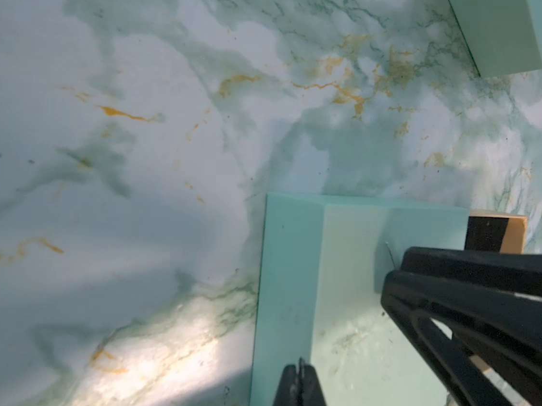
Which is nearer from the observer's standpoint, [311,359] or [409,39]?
[311,359]

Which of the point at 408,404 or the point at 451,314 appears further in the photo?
the point at 408,404

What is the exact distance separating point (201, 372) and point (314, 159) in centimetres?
9.2

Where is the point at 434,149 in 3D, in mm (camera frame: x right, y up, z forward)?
(98, 30, 189)

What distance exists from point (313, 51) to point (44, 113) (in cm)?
9.8

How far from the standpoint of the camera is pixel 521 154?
0.842ft

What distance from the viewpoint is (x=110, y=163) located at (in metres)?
0.100

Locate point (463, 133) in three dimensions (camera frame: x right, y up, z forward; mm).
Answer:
(126, 42, 205)

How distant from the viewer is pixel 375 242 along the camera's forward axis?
11.6 centimetres

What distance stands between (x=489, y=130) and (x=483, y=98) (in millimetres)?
23

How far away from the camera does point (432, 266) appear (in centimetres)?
11.1

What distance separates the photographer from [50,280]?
0.312ft

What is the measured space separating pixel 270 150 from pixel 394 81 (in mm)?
82

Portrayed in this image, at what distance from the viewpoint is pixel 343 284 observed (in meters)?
0.109

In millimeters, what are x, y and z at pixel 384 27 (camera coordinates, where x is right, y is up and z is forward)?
(56, 81, 156)

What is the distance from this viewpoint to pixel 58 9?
0.090m

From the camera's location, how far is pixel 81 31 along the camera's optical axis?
9.3 centimetres

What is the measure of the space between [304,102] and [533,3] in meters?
0.138

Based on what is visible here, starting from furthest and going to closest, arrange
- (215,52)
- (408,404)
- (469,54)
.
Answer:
(469,54) → (408,404) → (215,52)

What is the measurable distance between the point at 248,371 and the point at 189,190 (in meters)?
0.075

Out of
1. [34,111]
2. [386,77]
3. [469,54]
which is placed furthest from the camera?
[469,54]

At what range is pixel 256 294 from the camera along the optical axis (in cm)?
13.3

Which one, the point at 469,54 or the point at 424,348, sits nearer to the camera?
the point at 424,348
